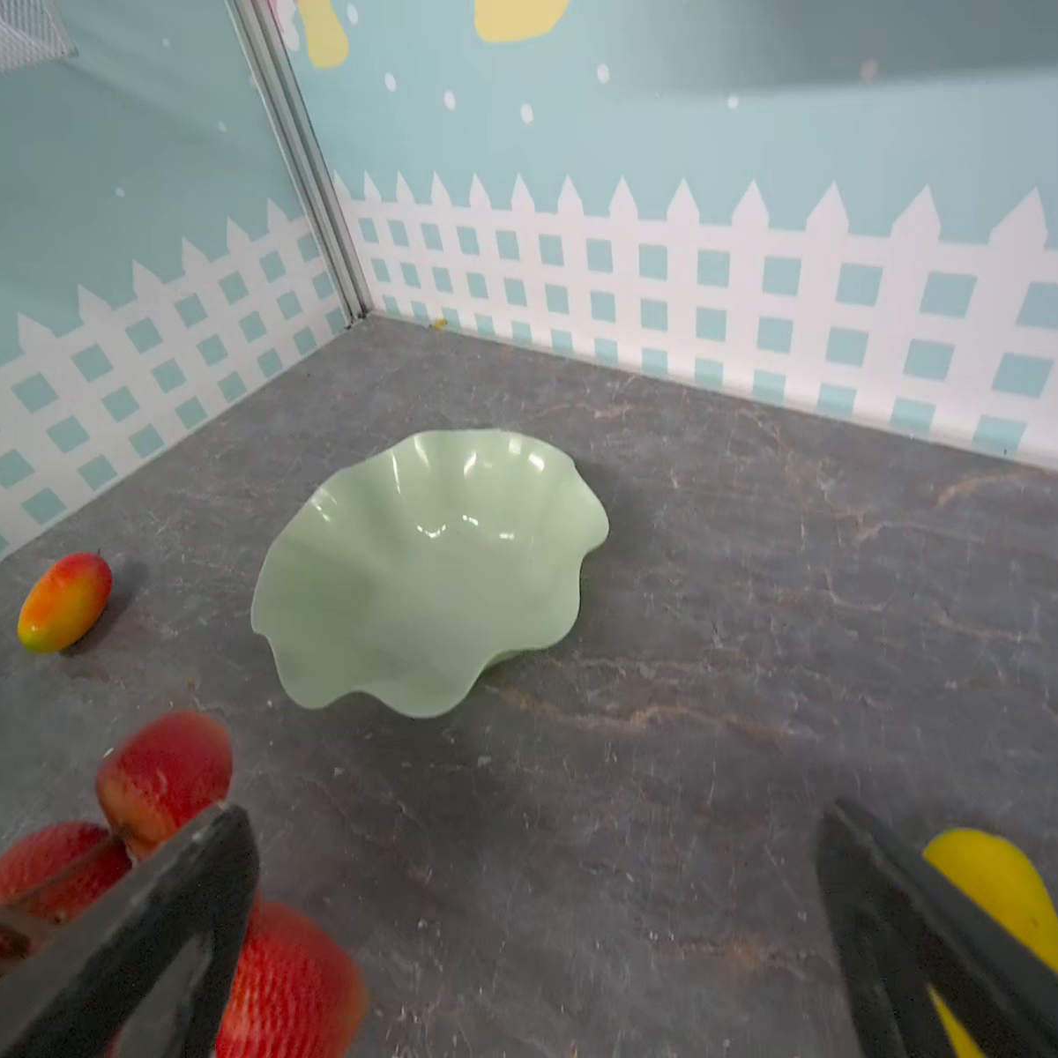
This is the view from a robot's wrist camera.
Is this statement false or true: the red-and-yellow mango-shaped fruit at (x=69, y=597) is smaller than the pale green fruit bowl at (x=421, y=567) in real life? true
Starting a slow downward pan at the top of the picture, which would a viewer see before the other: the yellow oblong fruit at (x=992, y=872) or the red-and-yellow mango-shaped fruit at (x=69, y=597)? the red-and-yellow mango-shaped fruit
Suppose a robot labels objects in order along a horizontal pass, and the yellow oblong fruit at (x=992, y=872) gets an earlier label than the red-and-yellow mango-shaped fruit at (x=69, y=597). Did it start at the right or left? right
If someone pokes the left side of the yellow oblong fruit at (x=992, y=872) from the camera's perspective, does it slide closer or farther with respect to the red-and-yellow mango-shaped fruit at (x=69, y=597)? farther
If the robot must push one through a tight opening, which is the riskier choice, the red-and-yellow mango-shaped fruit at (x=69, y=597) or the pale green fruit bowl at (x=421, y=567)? the pale green fruit bowl
